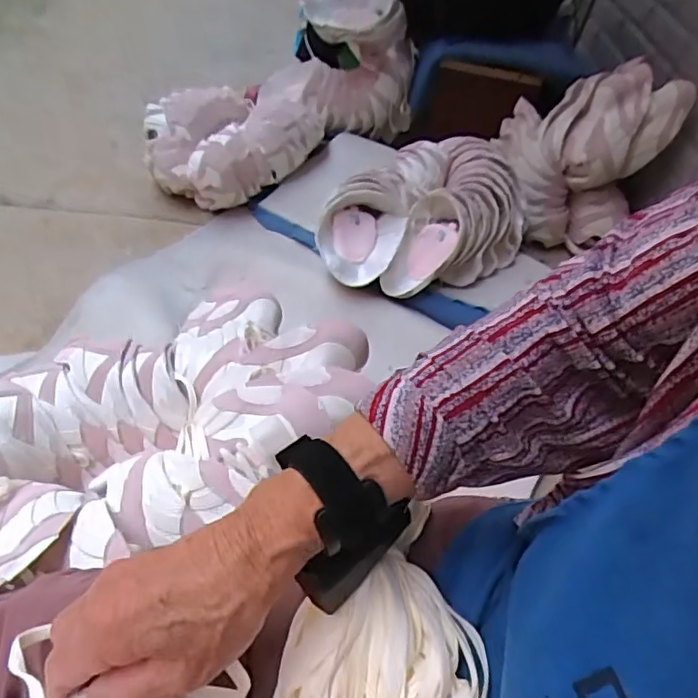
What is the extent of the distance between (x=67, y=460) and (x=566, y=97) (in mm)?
1138

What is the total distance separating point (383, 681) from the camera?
11.39 inches

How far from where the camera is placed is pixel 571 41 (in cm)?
160.7

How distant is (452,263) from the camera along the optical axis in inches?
42.53

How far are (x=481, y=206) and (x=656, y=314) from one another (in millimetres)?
931

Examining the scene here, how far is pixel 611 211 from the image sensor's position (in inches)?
48.22

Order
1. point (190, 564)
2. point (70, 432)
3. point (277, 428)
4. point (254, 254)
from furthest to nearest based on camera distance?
1. point (254, 254)
2. point (70, 432)
3. point (277, 428)
4. point (190, 564)

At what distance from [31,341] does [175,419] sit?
0.463 meters

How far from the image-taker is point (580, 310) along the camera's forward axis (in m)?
0.283

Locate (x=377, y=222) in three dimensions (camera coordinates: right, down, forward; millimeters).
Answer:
(57, -254, 1156)

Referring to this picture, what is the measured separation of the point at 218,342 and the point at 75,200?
2.559 ft

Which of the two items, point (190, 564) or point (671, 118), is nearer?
point (190, 564)

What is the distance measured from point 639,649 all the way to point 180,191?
130.1 cm

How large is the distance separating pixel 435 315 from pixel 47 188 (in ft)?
3.062

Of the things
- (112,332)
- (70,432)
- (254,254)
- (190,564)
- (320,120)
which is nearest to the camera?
(190,564)

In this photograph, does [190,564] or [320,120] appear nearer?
[190,564]

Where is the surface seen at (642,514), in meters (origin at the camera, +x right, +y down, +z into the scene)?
(0.112, 0.063, 0.220)

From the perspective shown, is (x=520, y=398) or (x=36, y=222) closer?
(x=520, y=398)

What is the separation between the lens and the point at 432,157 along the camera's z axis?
1231 mm

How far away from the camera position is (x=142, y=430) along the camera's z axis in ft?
2.320

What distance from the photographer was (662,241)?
25.5 cm

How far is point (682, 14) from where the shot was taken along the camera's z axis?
1.157m

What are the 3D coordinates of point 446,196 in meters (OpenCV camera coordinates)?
(0.187, -0.293, 1.107)
